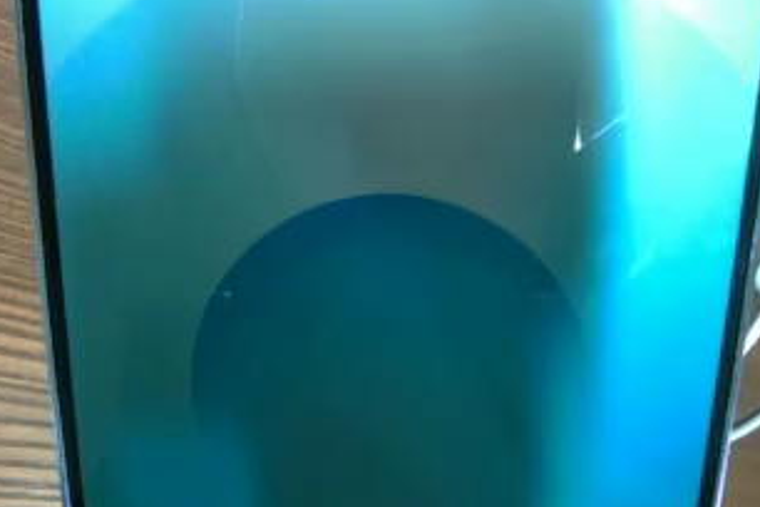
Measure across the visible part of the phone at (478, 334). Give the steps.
Physical size ≈ 6.6 cm
Opposite edges: (48, 334), (736, 334)
Size in pixels = 736 − 48 = 688 px
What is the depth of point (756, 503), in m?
0.73
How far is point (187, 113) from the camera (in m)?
0.07
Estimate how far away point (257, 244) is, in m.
0.07
